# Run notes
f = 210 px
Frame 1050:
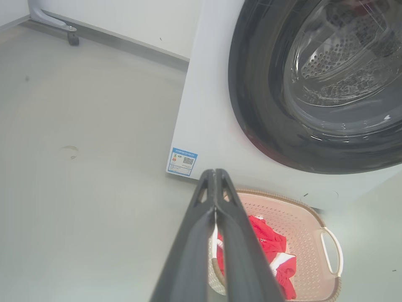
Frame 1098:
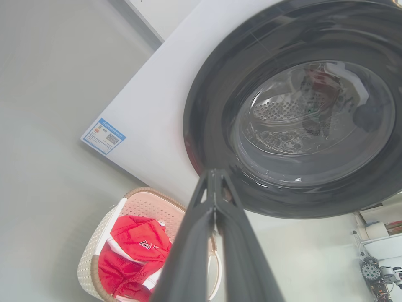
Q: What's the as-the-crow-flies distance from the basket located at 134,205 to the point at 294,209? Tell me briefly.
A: They're about 381 mm apart.
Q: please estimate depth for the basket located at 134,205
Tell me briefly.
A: About 512 mm.
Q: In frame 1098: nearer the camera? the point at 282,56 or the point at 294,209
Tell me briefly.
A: the point at 282,56
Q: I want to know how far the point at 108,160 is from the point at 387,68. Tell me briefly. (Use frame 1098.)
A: Around 658 mm, point to point.
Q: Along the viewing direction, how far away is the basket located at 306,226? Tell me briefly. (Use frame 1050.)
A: 533 mm or so.
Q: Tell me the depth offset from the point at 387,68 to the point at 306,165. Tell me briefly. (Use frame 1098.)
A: The point at 306,165 sits 168 mm further back.
